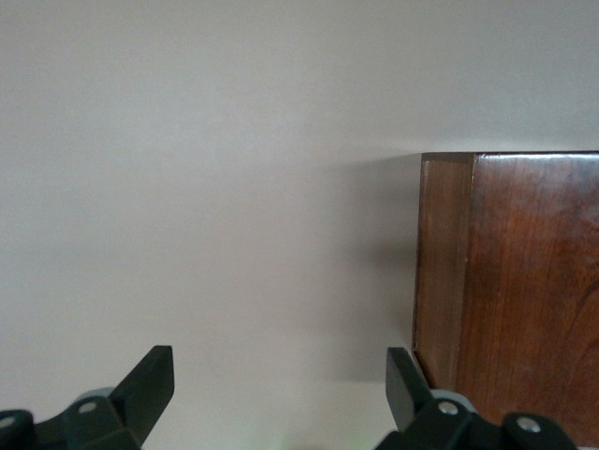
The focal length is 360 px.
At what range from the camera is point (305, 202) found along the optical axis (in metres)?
0.60

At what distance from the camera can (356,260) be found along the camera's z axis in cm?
61.7

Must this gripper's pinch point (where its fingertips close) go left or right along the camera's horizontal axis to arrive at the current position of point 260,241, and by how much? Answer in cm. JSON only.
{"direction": "left", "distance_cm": 6.1}

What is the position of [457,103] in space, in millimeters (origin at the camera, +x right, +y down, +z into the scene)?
(239, -194, 558)

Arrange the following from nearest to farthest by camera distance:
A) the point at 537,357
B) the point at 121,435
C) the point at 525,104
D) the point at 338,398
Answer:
the point at 121,435 → the point at 537,357 → the point at 525,104 → the point at 338,398

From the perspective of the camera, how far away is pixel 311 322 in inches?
25.41

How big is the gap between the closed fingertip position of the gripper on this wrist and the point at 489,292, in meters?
0.32

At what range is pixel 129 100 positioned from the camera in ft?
1.95

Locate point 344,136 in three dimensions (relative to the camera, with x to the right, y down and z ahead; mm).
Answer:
(68, -148, 580)

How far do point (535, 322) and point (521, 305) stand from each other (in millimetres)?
26

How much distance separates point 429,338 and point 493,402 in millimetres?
128

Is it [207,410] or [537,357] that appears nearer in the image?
[537,357]

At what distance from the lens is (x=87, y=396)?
0.12 m

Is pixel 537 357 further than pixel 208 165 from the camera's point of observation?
No

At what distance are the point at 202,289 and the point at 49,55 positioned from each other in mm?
461

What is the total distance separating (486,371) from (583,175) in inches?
9.26

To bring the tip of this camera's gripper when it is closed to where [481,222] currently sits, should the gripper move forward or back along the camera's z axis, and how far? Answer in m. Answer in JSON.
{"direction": "forward", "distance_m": 0.216}

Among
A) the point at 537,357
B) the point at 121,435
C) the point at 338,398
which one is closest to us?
the point at 121,435

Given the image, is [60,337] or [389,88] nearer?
[389,88]

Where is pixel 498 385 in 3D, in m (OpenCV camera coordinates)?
(0.227, 0.181, 0.416)

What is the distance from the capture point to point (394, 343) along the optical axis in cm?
64.1

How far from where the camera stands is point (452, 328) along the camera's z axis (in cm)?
43.1

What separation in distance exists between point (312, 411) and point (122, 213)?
1.642 ft

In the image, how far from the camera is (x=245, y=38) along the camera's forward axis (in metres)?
0.56

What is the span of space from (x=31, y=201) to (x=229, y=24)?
0.46 m

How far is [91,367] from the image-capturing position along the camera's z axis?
0.69 metres

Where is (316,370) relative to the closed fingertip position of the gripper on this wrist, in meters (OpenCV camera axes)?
(0.037, 0.197, 0.498)
